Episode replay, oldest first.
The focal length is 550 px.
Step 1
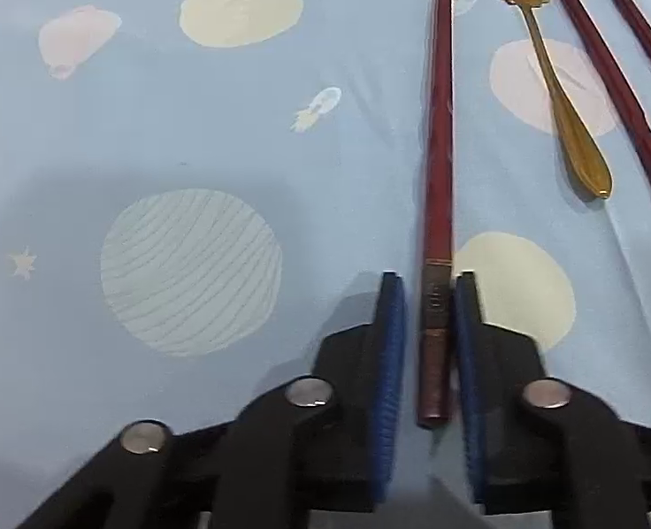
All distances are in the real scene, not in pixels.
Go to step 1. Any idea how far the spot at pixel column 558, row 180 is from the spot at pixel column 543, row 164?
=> About 7 mm apart.
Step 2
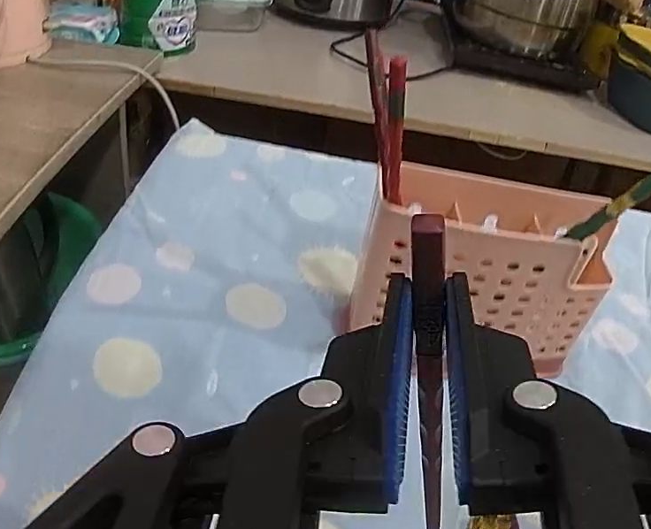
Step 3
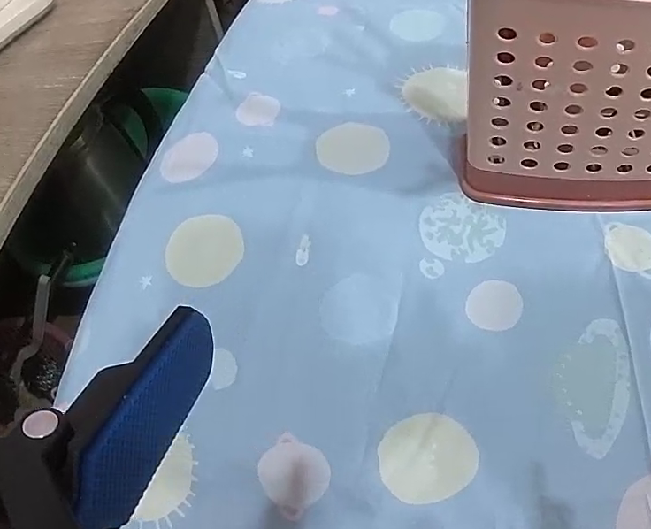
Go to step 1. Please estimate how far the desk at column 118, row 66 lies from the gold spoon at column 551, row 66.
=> 150 mm or so.
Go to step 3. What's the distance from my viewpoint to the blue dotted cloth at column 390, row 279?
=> That's 301 mm.
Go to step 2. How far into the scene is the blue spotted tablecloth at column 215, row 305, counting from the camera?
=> Estimated at 432 mm.
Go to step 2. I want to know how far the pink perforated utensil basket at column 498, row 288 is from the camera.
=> It's 354 mm away.
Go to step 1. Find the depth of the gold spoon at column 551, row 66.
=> I'd estimate 165 mm.
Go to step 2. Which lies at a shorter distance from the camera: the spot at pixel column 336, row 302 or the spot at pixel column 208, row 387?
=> The closer one is the spot at pixel column 208, row 387.
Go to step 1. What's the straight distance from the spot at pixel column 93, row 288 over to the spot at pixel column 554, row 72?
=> Straight line: 158 mm.
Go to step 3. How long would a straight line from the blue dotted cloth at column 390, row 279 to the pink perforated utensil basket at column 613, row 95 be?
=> Looks like 155 mm.
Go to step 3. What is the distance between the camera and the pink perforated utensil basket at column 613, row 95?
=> Somewhere near 232 mm.
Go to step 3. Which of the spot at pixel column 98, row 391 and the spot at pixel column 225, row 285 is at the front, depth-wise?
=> The spot at pixel column 98, row 391 is closest.
